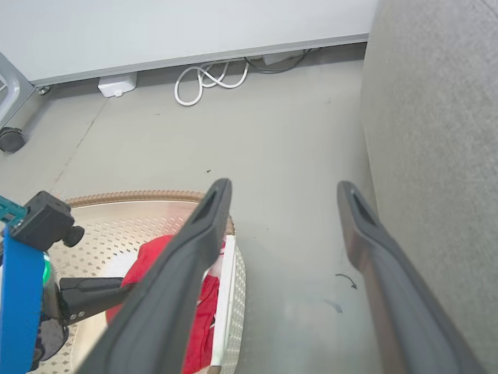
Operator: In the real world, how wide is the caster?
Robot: 6.6 cm
